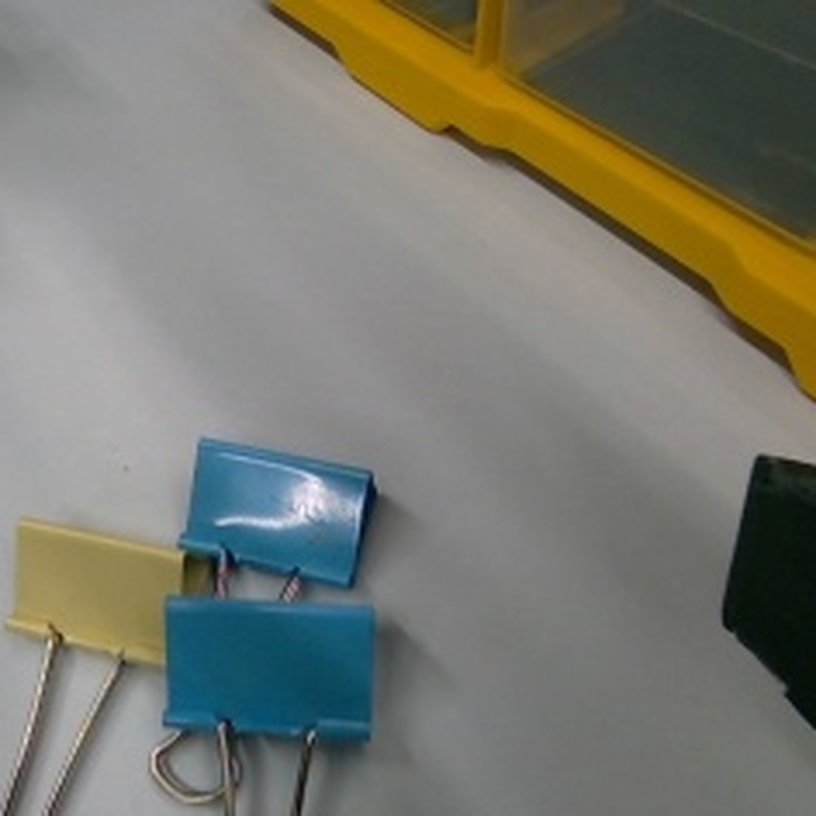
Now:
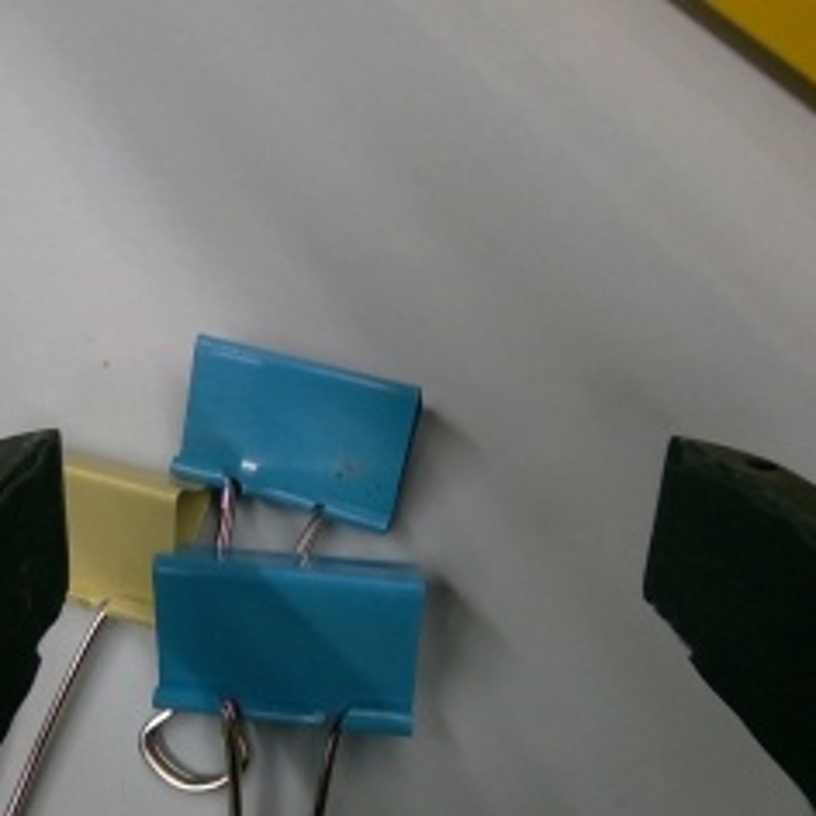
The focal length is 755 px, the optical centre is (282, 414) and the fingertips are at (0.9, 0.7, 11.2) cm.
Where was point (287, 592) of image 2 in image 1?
[269, 623]
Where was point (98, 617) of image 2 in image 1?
[116, 663]
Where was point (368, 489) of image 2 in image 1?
[333, 552]
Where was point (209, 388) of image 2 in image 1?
[207, 478]
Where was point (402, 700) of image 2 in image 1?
[362, 713]
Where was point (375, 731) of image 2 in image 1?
[341, 739]
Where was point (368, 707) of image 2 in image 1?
[334, 718]
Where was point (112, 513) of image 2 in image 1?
[129, 574]
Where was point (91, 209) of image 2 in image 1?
[116, 351]
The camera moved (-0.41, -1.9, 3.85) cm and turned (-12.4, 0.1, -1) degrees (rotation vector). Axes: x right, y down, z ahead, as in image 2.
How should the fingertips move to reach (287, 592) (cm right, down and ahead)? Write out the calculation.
Match in image 1: (269, 623)
Lens distortion: small
Without the rotation = (269, 623) rotated by (12.4, -0.1, 1) degrees = (266, 454)
Parallax in y = 454 − 592 = -138 px
Pixels from centre = 454 − 414 = 40 px
Depth = (focal length × move down − pixels from centre × move ahead) / parallax = (755 × (-1.9) − 40 × 3.85) / (-138) = (-1434.5 − 154) / (-138) = -1588.5 / (-138) = 11.5 cm
Right of the camera = (x − centre x) × depth / focal length = (287 − 282) × 11.5 / 755 = 0.1 cm
Down from the camera = (y − centre y) × depth / focal length = (592 − 414) × 11.5 / 755 = 2.7 cm
From the fingertips = (right, down, depth) − fingertips = (0.1, 2.7, 11.5) − (0.9, 0.7, 11.2) = (-0.8, 2.0, 0.3) cm
If I closed now, would that point be between the fingertips? no
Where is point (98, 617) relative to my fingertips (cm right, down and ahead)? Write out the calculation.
Match in image 1: (116, 663)
Lens distortion: small
Without the rotation = (116, 663) rotated by (12.4, -0.1, 1) degrees = (119, 489)
Parallax in y = 489 − 617 = -128 px
Pixels from centre = 489 − 414 = 75 px
Depth = (focal length × move down − pixels from centre × move ahead) / parallax = (755 × (-1.9) − 75 × 3.85) / (-128) = (-1434.5 − 288.75) / (-128) = -1723.25 / (-128) = 13.5 cm
Right of the camera = (x − centre x) × depth / focal length = (98 − 282) × 13.5 / 755 = -3.3 cm
Down from the camera = (y − centre y) × depth / focal length = (617 − 414) × 13.5 / 755 = 3.6 cm
From the fingertips = (right, down, depth) − fingertips = (-3.3, 3.6, 13.5) − (0.9, 0.7, 11.2) = (-4.2, 2.9, 2.3) cm
If I closed now, would that point be between the fingertips? no
